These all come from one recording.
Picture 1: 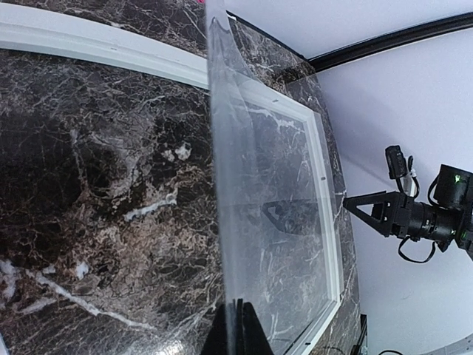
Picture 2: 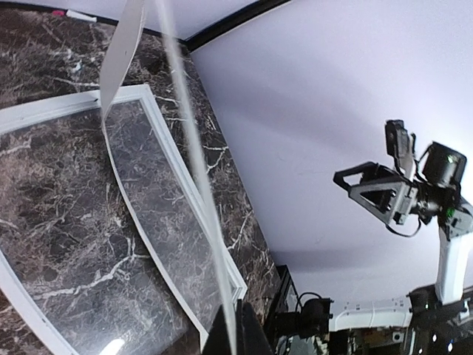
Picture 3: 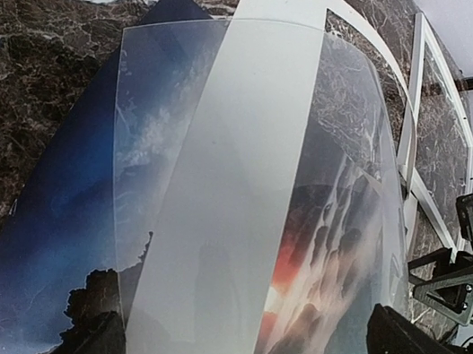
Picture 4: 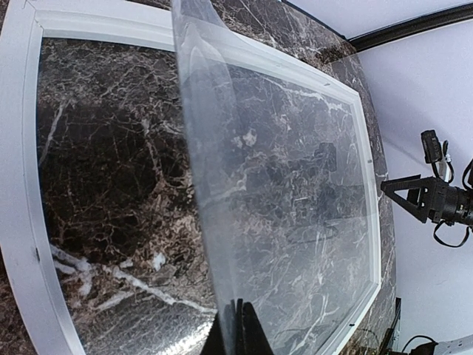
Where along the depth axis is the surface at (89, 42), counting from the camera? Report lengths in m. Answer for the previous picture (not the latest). approximately 0.15 m
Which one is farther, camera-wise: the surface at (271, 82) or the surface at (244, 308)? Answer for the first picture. the surface at (271, 82)
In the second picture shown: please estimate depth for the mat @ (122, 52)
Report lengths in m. approximately 0.16 m
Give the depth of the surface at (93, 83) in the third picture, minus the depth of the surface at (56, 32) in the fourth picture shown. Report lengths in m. 0.06 m
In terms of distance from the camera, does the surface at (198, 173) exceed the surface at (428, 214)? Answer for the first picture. no
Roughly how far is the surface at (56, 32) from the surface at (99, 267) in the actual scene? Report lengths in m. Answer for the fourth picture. approximately 0.12 m
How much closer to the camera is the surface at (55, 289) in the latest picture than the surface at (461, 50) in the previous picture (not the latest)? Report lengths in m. 0.53 m
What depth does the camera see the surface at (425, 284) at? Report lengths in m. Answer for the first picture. approximately 0.49 m
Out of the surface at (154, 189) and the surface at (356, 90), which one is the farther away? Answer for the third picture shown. the surface at (356, 90)
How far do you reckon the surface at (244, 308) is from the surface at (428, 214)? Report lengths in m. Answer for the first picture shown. approximately 0.38 m
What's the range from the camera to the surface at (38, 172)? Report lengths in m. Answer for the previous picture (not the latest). approximately 0.13 m
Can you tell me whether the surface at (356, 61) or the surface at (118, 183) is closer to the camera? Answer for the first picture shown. the surface at (118, 183)
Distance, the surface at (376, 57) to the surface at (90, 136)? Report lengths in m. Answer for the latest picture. approximately 0.64 m
